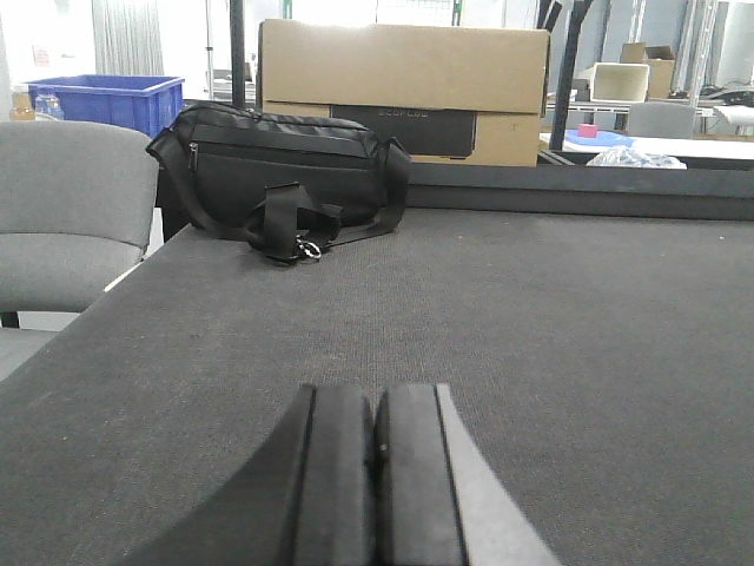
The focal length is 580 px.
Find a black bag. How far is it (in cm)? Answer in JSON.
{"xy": [277, 177], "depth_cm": 79.2}
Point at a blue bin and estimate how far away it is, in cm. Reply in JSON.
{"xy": [104, 101], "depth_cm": 147.1}
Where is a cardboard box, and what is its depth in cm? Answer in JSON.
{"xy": [402, 81], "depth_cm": 91.7}
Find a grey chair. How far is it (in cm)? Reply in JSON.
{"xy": [65, 202], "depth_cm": 120.3}
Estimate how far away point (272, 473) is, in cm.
8.2
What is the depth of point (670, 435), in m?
0.38
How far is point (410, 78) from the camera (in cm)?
91.5
